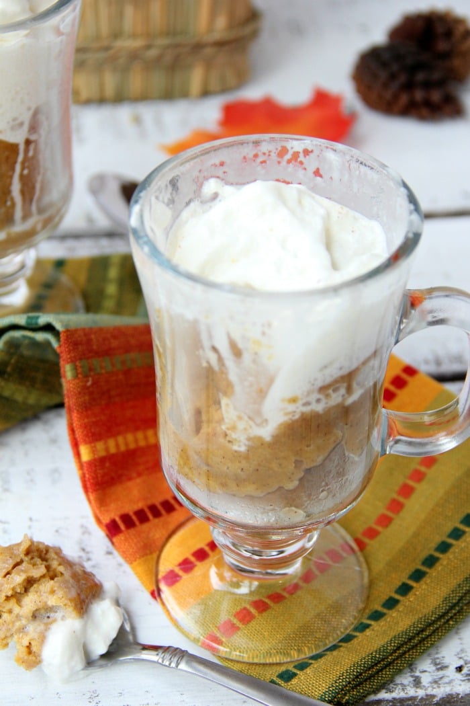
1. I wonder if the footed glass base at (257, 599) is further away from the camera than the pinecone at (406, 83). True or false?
False
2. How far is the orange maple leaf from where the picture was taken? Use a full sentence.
The orange maple leaf is at a depth of 64.0 cm.
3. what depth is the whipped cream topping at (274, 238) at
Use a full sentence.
The whipped cream topping at (274, 238) has a depth from the camera of 36.9 cm.
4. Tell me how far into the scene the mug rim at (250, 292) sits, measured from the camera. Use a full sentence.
Along the camera's viewing axis, the mug rim at (250, 292) is 33.8 cm out.
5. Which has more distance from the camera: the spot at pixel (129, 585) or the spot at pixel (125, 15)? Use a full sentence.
In this photo, of the spot at pixel (125, 15) and the spot at pixel (129, 585), the more distant one is the spot at pixel (125, 15).
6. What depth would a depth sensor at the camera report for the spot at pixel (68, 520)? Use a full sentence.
The spot at pixel (68, 520) appears at a camera distance of 44.6 cm.
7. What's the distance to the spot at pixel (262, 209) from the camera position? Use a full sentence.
The distance between the lens and the spot at pixel (262, 209) is 37.5 cm.
